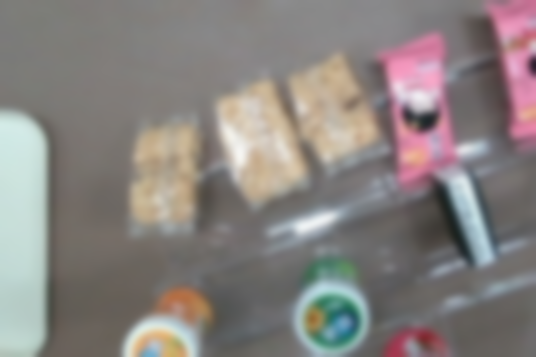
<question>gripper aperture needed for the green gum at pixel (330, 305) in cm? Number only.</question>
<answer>5.3</answer>
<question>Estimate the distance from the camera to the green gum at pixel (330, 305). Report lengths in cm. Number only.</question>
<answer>42.3</answer>
